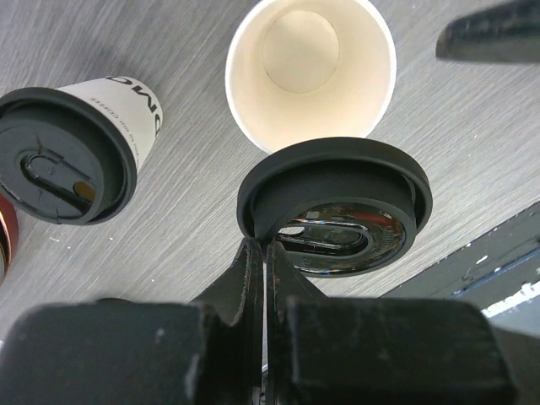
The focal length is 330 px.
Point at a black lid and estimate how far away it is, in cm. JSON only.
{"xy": [68, 170], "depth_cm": 19.1}
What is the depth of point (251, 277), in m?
0.10
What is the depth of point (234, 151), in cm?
31.2
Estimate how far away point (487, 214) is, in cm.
34.0
